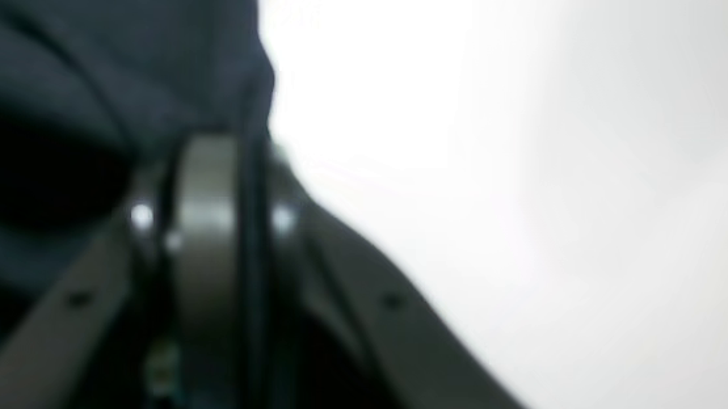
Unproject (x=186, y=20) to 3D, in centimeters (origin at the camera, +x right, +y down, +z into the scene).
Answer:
(-4.3, -4.5, 17.3)

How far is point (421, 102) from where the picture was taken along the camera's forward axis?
23.3 cm

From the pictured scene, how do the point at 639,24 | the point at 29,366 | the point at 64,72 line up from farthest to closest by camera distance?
the point at 639,24
the point at 64,72
the point at 29,366

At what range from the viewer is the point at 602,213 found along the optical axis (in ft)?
0.895

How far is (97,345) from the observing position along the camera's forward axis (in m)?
0.073

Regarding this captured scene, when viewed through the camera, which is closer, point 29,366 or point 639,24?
point 29,366

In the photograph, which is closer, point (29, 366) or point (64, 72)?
point (29, 366)

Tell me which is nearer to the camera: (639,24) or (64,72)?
(64,72)

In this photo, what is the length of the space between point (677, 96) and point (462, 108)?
4.19 inches

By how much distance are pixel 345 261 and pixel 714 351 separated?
9.94 inches

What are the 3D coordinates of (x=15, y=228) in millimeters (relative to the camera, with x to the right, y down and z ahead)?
(-74, 5, 143)

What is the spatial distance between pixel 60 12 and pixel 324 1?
0.083m

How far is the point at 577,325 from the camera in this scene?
261mm

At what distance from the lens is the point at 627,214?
280 mm

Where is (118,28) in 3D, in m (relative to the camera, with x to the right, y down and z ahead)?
(-0.057, -0.041, 0.163)

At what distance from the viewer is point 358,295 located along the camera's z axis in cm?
8.5

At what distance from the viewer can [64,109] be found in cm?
14.2

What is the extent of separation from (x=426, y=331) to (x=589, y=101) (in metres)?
0.214

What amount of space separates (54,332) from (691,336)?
27.1cm

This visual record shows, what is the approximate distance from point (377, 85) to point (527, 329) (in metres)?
0.095

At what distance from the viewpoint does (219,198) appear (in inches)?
3.86

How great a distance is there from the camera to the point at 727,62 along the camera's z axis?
0.322 metres

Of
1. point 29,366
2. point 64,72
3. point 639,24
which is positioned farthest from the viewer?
point 639,24
